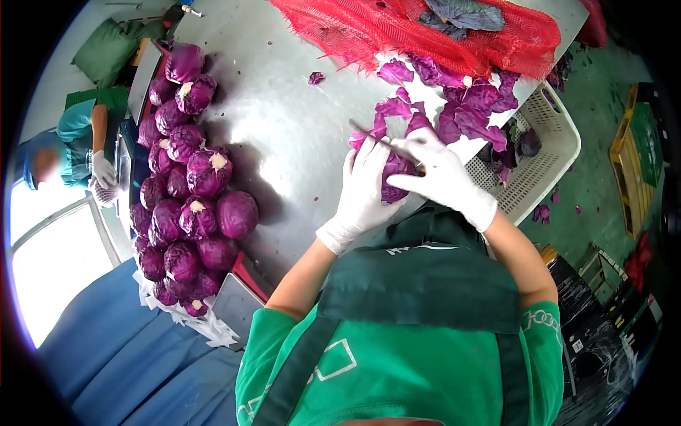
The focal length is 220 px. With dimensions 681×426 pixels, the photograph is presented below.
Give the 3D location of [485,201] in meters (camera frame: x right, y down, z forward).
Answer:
(0.196, -0.020, 0.263)

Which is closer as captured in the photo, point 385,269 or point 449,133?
point 385,269

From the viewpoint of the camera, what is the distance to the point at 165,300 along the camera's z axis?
50.0 centimetres

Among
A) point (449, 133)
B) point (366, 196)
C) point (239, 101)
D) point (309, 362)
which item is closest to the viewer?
point (309, 362)

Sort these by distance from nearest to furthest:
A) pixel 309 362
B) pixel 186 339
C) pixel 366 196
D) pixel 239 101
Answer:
pixel 309 362 < pixel 366 196 < pixel 239 101 < pixel 186 339

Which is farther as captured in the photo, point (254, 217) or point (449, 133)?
point (254, 217)

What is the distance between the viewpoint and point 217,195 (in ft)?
1.513

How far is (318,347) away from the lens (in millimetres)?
179

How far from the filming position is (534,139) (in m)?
0.592

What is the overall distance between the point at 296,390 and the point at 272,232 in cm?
43.7

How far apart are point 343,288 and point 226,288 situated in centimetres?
43.6

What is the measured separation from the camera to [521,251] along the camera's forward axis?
0.735ft

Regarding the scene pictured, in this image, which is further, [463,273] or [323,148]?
[323,148]

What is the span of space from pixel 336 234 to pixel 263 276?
0.323 meters

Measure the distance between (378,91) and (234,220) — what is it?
0.399 m

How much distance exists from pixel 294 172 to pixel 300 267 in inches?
8.78

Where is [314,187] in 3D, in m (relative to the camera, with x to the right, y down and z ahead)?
(-0.069, -0.060, 0.471)

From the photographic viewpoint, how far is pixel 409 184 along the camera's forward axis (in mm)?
298

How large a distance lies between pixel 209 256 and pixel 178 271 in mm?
95

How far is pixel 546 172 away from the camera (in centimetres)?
50.7

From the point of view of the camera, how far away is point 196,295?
22.66 inches

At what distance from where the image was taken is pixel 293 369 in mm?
159

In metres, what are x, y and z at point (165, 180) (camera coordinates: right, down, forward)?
(-0.509, -0.096, 0.454)
